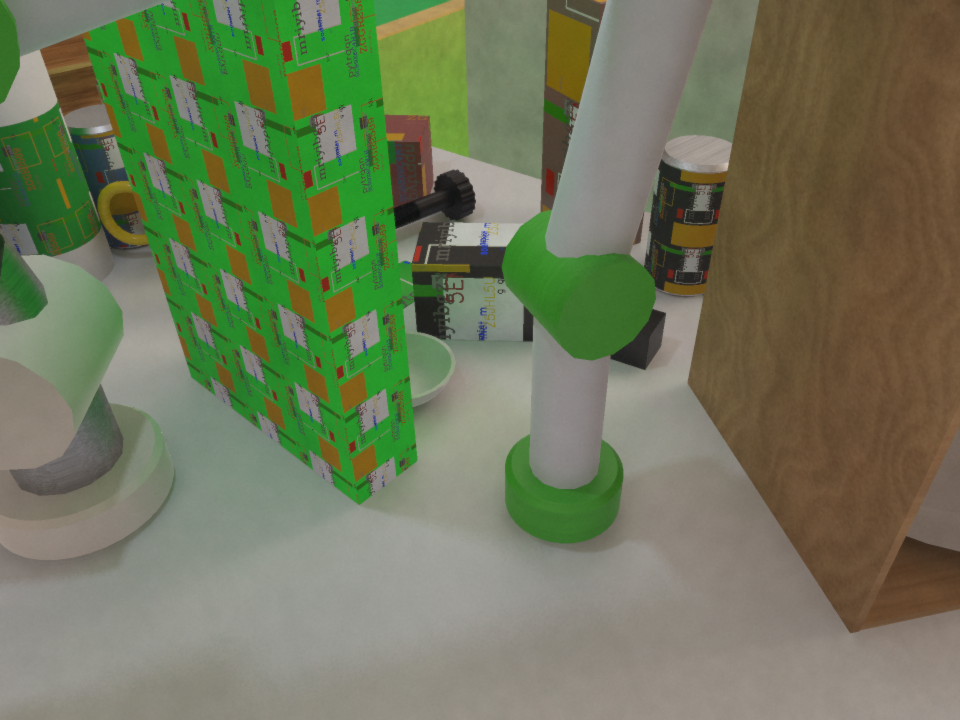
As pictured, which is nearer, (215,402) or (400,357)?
(400,357)

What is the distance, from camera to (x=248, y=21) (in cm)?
33.5

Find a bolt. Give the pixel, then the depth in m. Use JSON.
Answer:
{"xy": [444, 199], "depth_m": 0.773}

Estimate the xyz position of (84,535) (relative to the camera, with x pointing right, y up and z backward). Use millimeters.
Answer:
(-233, -103, -465)

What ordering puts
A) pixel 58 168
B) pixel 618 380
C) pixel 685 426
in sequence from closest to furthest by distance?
pixel 685 426 → pixel 618 380 → pixel 58 168

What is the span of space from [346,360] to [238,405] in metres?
0.166

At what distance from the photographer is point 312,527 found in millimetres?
491

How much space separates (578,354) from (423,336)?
0.773 feet

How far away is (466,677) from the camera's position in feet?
1.349

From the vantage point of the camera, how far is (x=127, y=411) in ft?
1.729

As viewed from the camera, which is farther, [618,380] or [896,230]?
[618,380]

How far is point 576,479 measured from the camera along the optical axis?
46.1 cm

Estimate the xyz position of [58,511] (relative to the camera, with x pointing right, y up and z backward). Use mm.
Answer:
(-245, -88, -459)

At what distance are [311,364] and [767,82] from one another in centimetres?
29.7

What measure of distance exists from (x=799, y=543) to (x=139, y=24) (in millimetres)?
461

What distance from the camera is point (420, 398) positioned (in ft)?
1.807

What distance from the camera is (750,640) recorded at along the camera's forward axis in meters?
0.425

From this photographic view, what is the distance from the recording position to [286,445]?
21.28 inches
